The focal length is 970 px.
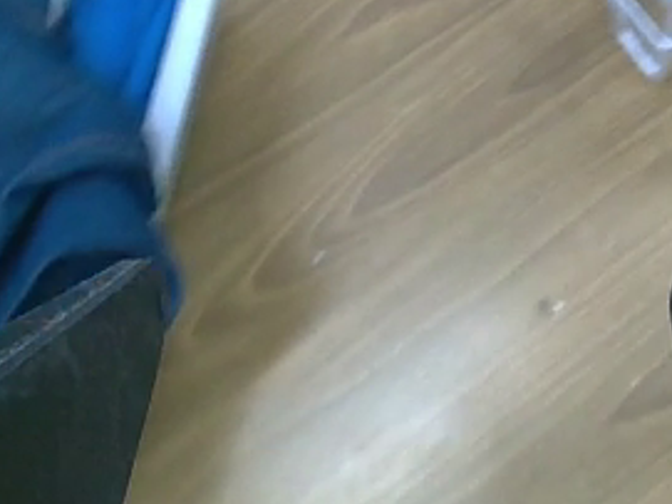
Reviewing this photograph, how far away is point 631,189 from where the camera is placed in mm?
432

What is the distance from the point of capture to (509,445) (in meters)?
0.430

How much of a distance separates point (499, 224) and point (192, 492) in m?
0.184

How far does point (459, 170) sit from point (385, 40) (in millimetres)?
75

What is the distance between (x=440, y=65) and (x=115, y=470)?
0.354m

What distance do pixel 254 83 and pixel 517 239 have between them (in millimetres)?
151

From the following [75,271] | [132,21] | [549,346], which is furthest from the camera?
[549,346]

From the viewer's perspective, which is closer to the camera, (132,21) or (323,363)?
(132,21)

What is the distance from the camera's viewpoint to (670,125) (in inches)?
17.02

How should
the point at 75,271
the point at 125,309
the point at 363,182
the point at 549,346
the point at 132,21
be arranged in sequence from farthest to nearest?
the point at 363,182 > the point at 549,346 > the point at 132,21 > the point at 75,271 > the point at 125,309

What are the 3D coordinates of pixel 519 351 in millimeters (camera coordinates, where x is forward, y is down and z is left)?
(434, 44, -83)

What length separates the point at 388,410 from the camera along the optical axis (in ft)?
1.458

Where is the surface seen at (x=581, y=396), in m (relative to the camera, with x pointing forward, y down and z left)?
(0.426, 0.063, -0.109)

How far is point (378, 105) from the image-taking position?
1.526 ft

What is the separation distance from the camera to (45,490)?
0.115 meters

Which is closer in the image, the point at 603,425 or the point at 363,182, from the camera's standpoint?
the point at 603,425

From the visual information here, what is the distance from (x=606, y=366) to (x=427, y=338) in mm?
81

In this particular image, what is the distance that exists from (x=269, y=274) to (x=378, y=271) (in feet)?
0.170

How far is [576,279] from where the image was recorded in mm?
433

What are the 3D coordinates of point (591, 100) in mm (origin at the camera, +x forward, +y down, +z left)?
(442, -71, -120)

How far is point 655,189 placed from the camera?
430 mm

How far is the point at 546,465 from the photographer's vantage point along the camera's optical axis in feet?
1.395

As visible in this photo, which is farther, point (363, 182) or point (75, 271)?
point (363, 182)
